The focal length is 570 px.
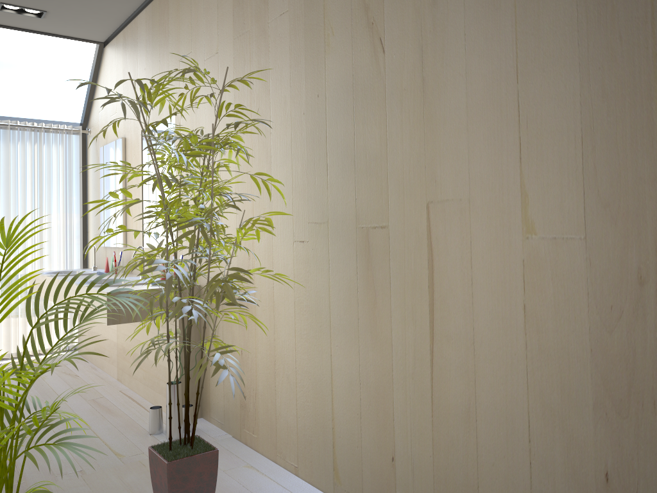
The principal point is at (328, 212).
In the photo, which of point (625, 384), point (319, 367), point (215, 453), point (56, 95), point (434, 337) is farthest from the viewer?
point (56, 95)

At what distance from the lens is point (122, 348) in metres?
4.11

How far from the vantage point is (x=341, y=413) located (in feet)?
7.40

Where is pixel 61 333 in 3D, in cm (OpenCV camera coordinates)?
(-245, 111, 521)

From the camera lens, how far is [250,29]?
286 centimetres

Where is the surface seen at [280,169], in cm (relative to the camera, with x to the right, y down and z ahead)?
(-22, -20, 263)

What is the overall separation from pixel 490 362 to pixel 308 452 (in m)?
1.11

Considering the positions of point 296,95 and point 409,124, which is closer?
point 409,124

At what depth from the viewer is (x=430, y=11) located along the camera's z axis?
187cm

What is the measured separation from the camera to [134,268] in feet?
6.49

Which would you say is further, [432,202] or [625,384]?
[432,202]

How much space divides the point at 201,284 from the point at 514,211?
218 cm

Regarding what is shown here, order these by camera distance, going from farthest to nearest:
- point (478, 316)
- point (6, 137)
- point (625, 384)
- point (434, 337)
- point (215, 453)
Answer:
point (6, 137) → point (215, 453) → point (434, 337) → point (478, 316) → point (625, 384)

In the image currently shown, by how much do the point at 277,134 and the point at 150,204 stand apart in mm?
1761

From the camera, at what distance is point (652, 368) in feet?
4.31

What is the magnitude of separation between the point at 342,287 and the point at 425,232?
0.50m

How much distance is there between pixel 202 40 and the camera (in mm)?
3326

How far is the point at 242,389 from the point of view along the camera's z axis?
9.58 ft

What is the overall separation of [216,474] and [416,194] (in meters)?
1.28

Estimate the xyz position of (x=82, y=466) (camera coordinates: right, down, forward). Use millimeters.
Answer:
(-1153, 1189, 2662)

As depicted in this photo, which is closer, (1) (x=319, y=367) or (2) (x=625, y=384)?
(2) (x=625, y=384)

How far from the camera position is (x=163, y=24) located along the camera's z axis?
3835mm

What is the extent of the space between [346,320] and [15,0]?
3488mm
